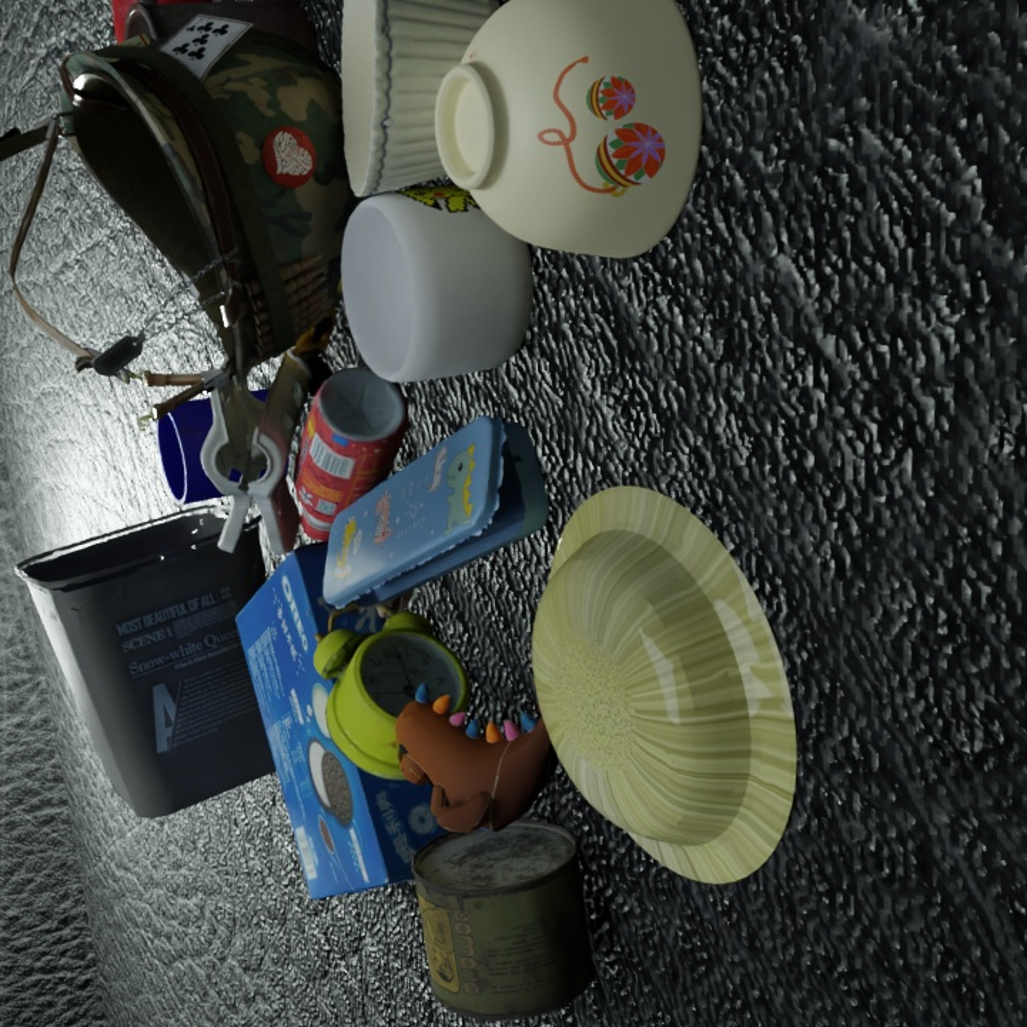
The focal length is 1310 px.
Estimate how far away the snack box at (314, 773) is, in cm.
96.6
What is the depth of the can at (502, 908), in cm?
70.5
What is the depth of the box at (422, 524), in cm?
73.7
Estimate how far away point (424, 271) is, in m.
0.629
